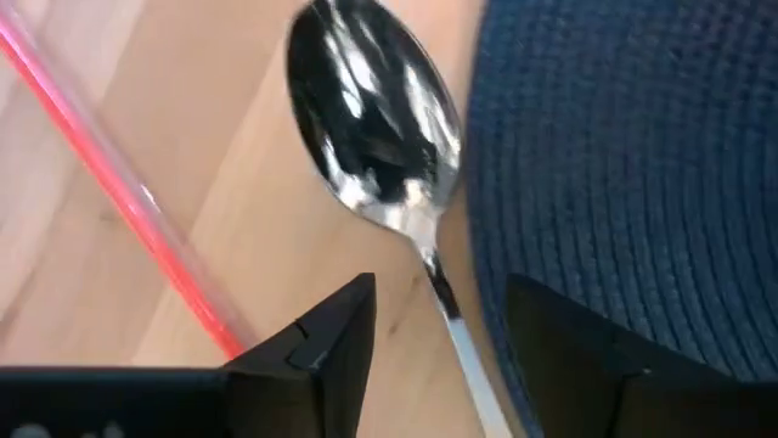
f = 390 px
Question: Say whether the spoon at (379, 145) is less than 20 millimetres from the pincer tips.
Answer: No

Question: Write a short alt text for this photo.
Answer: Gripper above a spoon beside a blue mat

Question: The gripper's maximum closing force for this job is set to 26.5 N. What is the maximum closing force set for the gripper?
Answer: 26.5 N

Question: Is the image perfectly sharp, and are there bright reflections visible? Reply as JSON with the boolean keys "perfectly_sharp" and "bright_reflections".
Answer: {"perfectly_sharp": false, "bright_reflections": true}

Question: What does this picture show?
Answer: A shiny metal spoon lies on a light wooden surface between a pinkish-red stick-like object and a dark blue woven mat, with black gripper fingers at the bottom edge.

